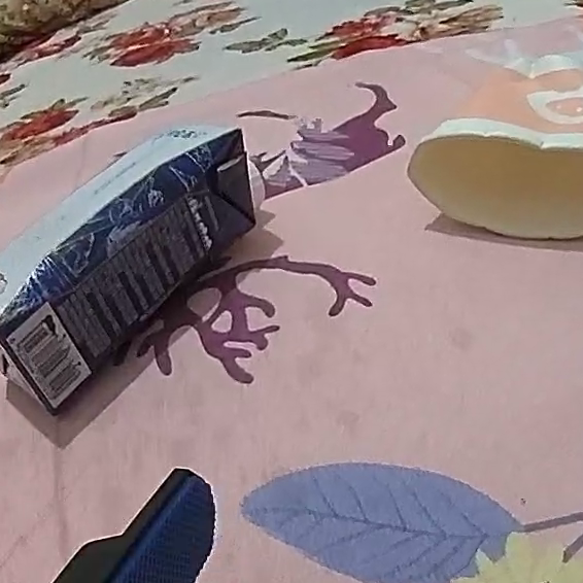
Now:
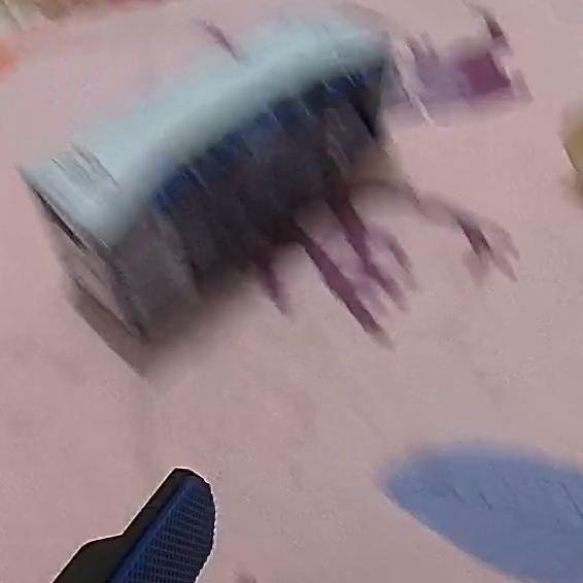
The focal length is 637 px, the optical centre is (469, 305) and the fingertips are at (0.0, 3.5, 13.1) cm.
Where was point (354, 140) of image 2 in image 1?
[223, 221]
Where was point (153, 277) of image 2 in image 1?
[61, 365]
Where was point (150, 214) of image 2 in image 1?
[43, 309]
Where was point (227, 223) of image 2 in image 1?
[116, 310]
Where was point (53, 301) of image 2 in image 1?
out of view
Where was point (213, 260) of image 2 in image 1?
[110, 345]
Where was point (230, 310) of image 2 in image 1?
[128, 385]
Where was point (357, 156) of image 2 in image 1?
[237, 238]
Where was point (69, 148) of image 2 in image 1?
out of view
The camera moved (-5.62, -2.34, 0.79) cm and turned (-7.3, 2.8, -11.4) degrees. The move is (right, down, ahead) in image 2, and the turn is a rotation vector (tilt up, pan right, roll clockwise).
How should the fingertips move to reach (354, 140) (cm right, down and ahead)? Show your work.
Same point in image 1: (223, 221)
Lens distortion: too large to triangulate
Estimated depth ≈ 21.6 cm
Right of the camera ≈ -4.0 cm
Down from the camera ≈ -5.8 cm
From the fingertips = (right, down, depth) - fingertips = (-4.0, -5.8, 21.6) - (0.0, 3.5, 13.1) = (-4.0, -9.3, 8.5) cm
Between the fingers? no
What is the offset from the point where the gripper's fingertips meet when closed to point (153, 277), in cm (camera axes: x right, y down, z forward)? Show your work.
Same point in image 1: (61, 365)
Lens distortion: too large to triangulate
Estimated depth ≈ 16.3 cm
Right of the camera ≈ -8.9 cm
Down from the camera ≈ -0.8 cm
From the fingertips = (right, down, depth) - fingertips = (-8.9, -0.8, 16.3) - (0.0, 3.5, 13.1) = (-8.9, -4.3, 3.2) cm
Between the fingers? no
